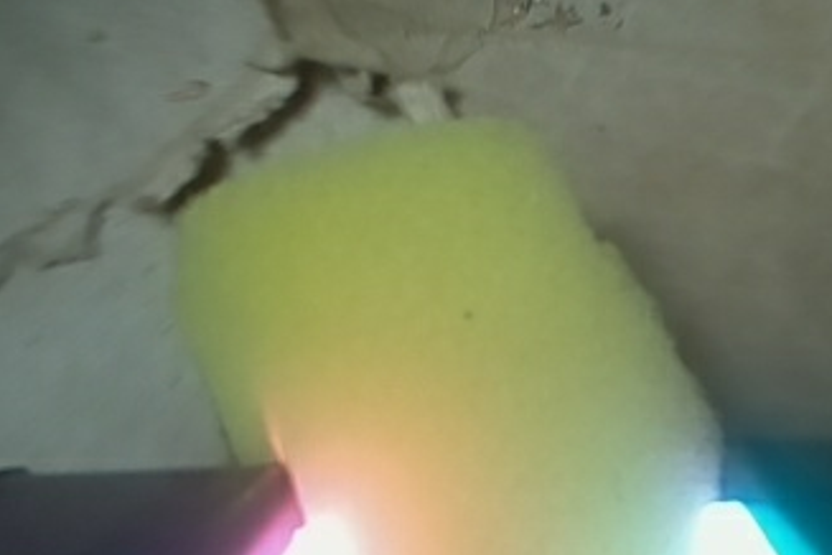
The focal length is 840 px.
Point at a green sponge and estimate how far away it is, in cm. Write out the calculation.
Location: (413, 327)
Edges: (359, 541), (702, 405)
Apparent span = √((702 - 359)² + (541 - 405)²) = 369 px
True span ≈ 3.4 cm
Distance from the camera = focal length · true span / apparent span = 840 · 3.4 / 369 = 7.7 cm
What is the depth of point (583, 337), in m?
0.078
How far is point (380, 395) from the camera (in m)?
0.078
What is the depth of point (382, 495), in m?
0.077
